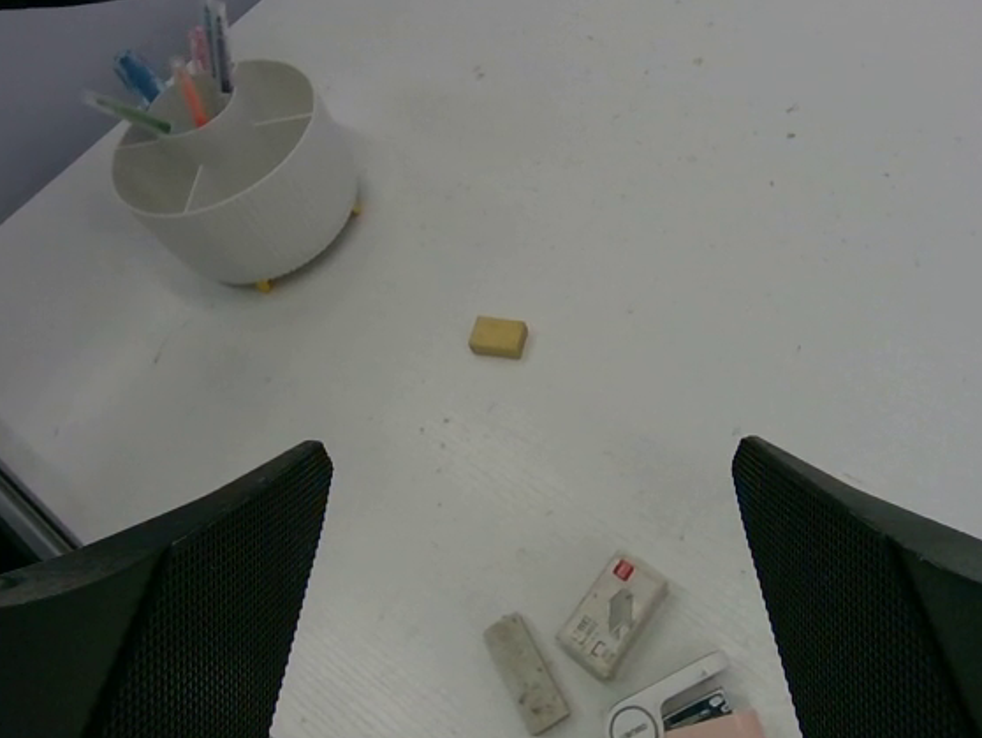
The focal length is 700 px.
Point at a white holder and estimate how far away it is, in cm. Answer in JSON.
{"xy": [247, 194], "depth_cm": 42.0}
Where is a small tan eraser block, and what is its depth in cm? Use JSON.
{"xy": [500, 339], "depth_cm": 43.1}
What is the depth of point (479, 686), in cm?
34.2
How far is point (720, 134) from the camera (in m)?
0.499
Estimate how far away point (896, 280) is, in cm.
41.2
